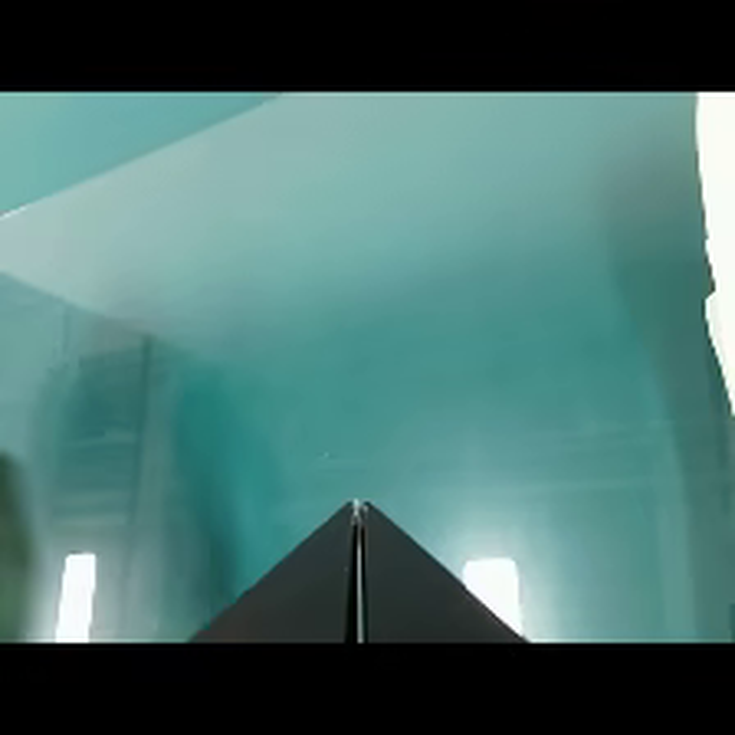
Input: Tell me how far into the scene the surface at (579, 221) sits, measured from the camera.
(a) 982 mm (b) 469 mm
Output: (b)
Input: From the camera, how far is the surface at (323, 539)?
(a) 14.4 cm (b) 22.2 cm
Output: (a)
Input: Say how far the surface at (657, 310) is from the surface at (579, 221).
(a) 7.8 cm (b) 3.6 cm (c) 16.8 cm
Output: (a)
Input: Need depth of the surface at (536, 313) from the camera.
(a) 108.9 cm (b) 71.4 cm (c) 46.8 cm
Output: (c)
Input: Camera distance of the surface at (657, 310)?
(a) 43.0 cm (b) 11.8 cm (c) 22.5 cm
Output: (a)
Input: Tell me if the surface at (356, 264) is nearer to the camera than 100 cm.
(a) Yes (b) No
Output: (a)
